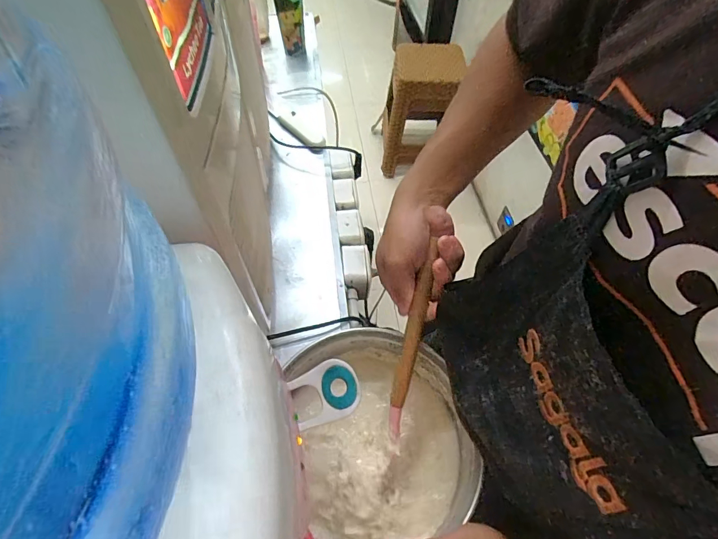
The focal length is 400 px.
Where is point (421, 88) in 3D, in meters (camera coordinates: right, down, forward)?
(0.257, -0.745, 1.654)

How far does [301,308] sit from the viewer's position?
639mm

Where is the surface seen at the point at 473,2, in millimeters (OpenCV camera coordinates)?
(461, -1070, 1610)

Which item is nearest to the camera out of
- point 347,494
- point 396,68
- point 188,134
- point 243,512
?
point 243,512

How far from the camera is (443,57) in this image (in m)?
1.71

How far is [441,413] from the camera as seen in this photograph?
0.49 metres

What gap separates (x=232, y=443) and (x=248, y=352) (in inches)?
1.88

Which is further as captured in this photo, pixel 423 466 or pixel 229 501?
pixel 423 466

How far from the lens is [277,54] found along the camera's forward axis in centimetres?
101.2

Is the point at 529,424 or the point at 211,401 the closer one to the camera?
the point at 211,401

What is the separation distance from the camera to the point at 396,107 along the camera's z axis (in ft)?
5.60

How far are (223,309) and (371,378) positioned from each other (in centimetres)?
31.6

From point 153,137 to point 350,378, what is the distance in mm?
244

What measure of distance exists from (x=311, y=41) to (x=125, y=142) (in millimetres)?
924

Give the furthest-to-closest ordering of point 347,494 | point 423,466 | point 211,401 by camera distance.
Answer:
point 423,466
point 347,494
point 211,401

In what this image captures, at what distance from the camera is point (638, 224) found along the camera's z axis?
0.20 m

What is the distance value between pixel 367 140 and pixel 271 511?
2.07 meters

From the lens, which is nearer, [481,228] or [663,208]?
[663,208]

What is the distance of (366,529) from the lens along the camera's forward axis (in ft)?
1.27

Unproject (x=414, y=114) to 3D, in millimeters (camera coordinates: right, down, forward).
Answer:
(248, -697, 1813)

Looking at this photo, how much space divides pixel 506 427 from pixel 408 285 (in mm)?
162

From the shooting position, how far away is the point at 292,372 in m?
0.46

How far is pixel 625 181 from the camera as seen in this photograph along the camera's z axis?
20.4 cm
